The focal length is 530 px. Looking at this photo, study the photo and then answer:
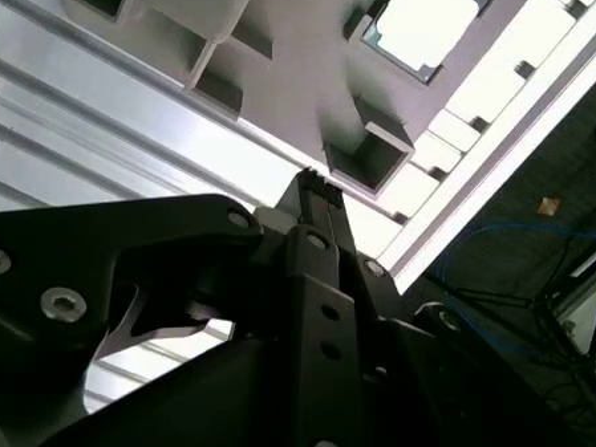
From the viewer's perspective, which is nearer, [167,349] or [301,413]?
[301,413]

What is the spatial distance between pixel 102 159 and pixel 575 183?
124.0 cm

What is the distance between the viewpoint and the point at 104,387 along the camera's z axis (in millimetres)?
437

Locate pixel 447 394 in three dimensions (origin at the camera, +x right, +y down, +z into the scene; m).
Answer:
(0.026, 0.029, 0.090)

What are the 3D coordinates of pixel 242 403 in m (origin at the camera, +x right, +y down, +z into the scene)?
(-0.008, 0.026, 0.075)

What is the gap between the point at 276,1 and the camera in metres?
0.288

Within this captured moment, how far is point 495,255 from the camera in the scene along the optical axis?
4.562ft

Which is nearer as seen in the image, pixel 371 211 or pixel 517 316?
pixel 371 211

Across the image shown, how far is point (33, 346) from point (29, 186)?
313 mm

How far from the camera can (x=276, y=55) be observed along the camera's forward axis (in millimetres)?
303

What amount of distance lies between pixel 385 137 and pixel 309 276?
0.639 feet

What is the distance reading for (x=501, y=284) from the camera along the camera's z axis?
1.440 meters

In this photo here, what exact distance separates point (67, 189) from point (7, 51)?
3.58 inches

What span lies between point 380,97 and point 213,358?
26.3 cm

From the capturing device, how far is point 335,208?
158mm

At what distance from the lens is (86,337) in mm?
71

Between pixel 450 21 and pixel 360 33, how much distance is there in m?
0.047

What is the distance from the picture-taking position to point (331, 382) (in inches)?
3.08

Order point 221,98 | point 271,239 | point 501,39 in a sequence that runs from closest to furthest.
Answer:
point 271,239 → point 221,98 → point 501,39

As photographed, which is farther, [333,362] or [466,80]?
[466,80]

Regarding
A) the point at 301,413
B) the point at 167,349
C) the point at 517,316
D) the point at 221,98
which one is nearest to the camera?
the point at 301,413

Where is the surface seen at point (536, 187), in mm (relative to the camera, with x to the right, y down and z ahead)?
(572, -85, 1293)

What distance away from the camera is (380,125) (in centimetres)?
29.3
